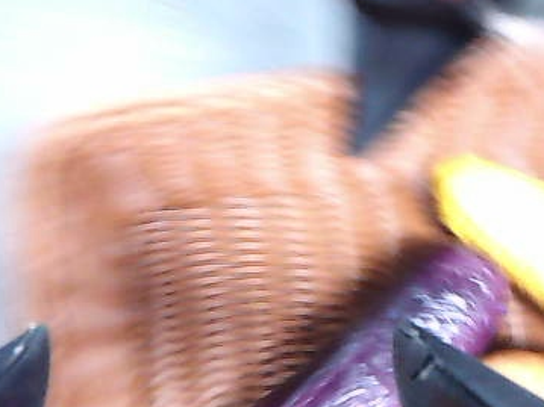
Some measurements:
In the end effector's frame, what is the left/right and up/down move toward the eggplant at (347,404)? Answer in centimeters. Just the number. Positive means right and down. [4.3, 7.5]
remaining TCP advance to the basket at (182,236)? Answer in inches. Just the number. 5.7
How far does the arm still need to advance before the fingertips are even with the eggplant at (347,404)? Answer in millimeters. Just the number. 84
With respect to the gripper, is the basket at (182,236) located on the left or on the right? left
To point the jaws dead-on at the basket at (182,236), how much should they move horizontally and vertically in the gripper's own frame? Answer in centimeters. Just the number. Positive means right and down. [-1.6, 3.9]
